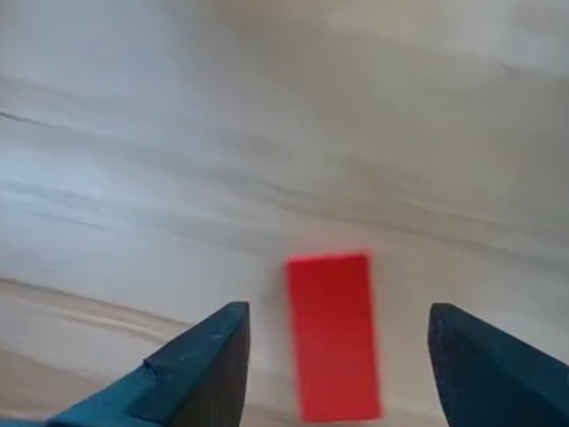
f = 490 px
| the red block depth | 0.186m |
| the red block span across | 0.031m |
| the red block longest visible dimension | 0.062m |
